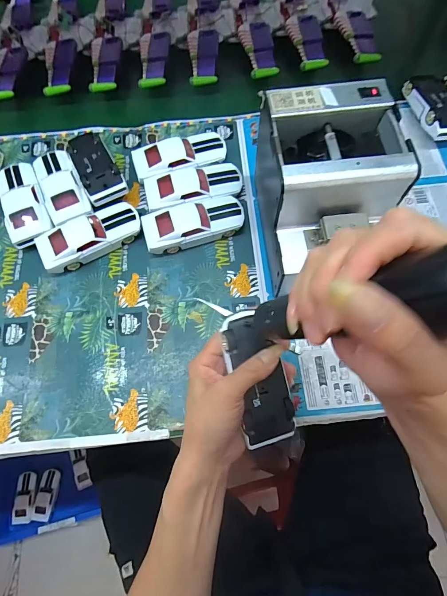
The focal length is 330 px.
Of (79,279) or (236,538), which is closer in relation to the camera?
(79,279)

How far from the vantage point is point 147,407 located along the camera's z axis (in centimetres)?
36.5

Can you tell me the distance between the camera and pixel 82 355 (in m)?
0.386

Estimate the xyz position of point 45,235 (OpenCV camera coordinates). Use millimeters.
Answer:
(-225, -79, 411)

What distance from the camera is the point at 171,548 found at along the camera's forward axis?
0.286 metres

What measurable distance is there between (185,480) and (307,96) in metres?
0.380

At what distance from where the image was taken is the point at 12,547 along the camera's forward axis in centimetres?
93.5

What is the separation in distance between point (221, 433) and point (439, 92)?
0.553 metres

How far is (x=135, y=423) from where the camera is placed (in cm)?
35.9

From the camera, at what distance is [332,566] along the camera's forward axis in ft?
1.527

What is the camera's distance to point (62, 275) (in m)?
0.423

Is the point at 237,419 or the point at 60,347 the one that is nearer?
the point at 237,419

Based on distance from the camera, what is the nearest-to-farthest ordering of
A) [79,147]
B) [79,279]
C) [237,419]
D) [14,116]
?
1. [237,419]
2. [79,279]
3. [79,147]
4. [14,116]

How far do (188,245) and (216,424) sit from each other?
23.3 cm

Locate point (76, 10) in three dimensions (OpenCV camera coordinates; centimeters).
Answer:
(-25.2, -49.1, 55.5)

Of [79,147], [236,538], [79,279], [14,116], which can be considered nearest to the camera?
[79,279]

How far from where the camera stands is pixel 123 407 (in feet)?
1.199

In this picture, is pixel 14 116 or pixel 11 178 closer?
pixel 11 178

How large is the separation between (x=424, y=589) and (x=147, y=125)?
0.754m

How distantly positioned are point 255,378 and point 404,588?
1.322ft

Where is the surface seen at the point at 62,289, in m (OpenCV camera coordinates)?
(-0.206, -0.011, 0.416)

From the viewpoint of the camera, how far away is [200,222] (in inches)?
16.04

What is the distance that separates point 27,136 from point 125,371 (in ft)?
1.325
